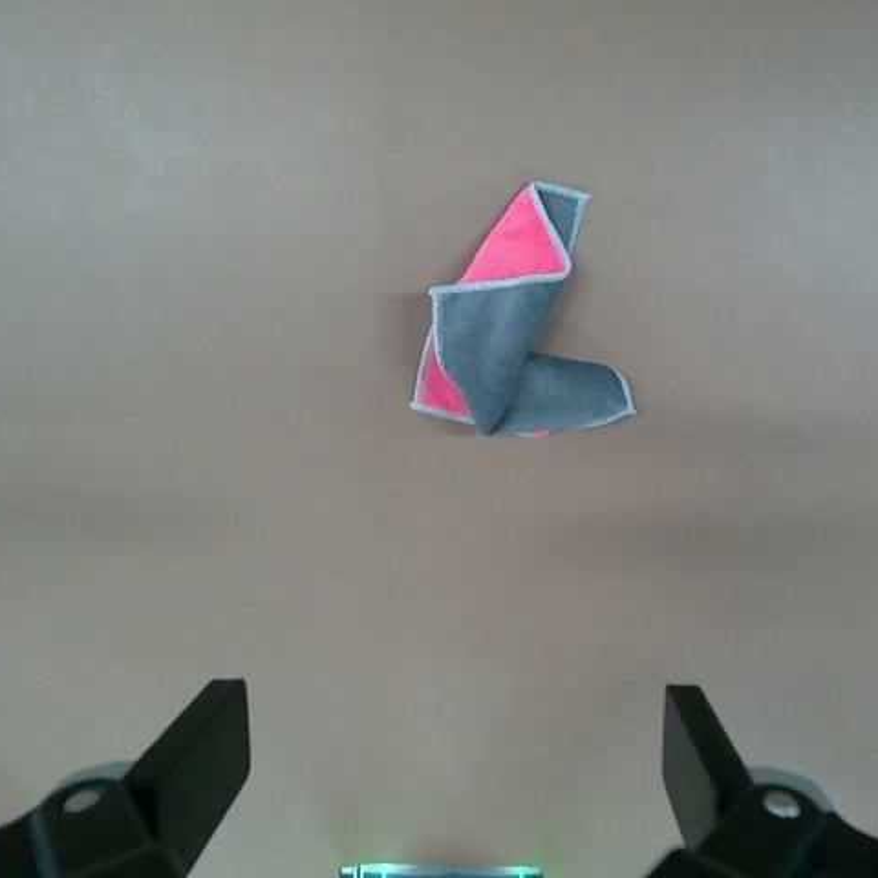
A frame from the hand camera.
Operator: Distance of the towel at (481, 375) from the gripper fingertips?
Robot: approximately 36.1 cm
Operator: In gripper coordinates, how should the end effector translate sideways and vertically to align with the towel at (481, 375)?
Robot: 0.6 cm to the left, then 6.6 cm up
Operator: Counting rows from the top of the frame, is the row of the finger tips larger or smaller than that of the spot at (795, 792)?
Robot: smaller
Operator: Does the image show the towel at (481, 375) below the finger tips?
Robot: no
